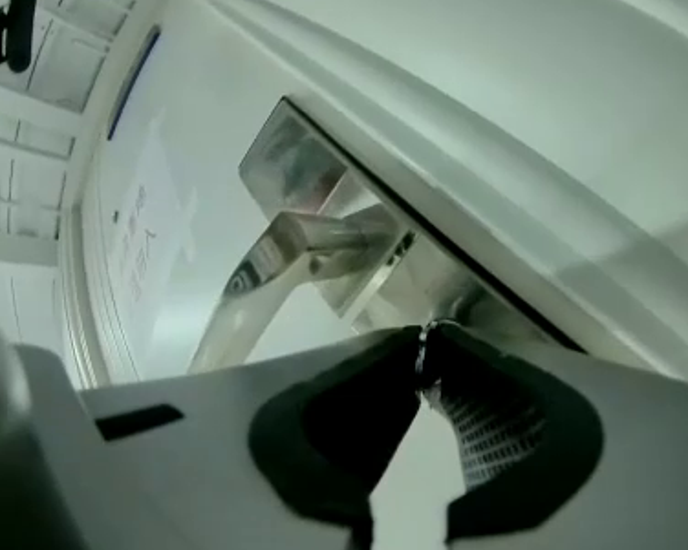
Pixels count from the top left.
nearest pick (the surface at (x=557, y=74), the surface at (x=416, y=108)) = the surface at (x=557, y=74)
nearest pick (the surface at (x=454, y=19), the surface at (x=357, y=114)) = the surface at (x=454, y=19)
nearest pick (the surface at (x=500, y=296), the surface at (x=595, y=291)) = the surface at (x=595, y=291)
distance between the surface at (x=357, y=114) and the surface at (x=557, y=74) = 8.8 centimetres
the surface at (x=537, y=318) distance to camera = 9.7 centimetres
